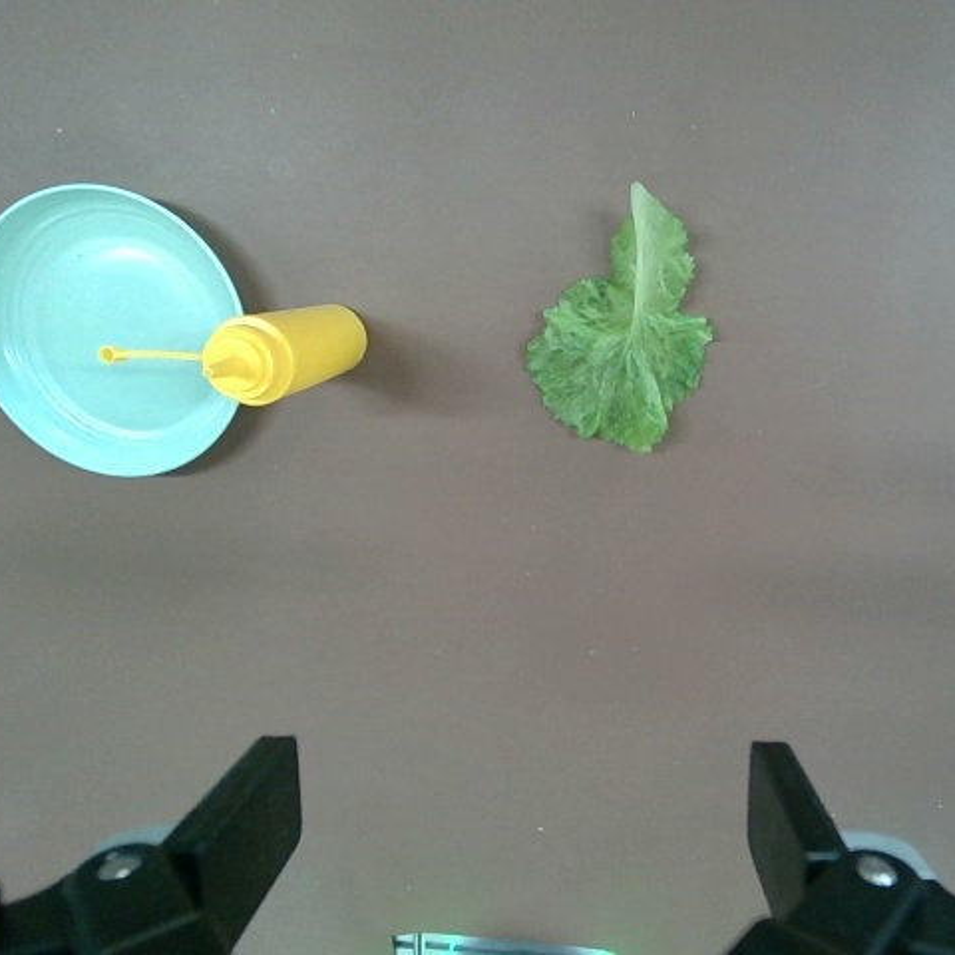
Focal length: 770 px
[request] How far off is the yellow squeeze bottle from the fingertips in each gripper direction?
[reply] 15.0 cm to the left, 9.6 cm up, 25.2 cm forward.
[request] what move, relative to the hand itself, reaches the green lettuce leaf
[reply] 4.0 cm to the right, 10.2 cm up, 37.4 cm forward.
